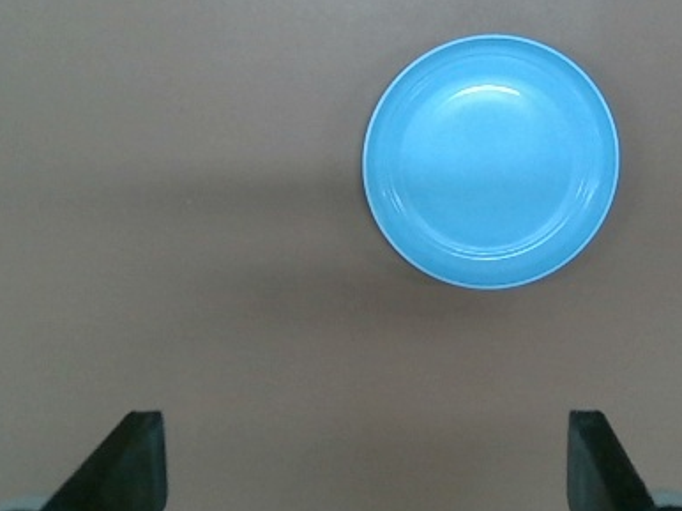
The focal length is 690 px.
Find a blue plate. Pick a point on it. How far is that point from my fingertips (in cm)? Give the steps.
Where the fingertips would meet: at (368, 425), depth ≈ 16.4 cm
Blue plate: at (490, 149), depth ≈ 54.0 cm
Ahead = object depth - fingertip depth = 54.0 - 16.4 = 37.6 cm
Right of the fingertips ≈ 7.2 cm
Down from the fingertips ≈ -7.6 cm
Straight-line distance = sqrt(ahead^2 + right^2 + down^2) = sqrt(37.6^2 + 7.2^2 + (-7.6)^2) = 39.0 cm
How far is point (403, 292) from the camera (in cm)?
56.1
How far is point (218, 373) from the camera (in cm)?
56.6
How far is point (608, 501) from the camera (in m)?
0.116
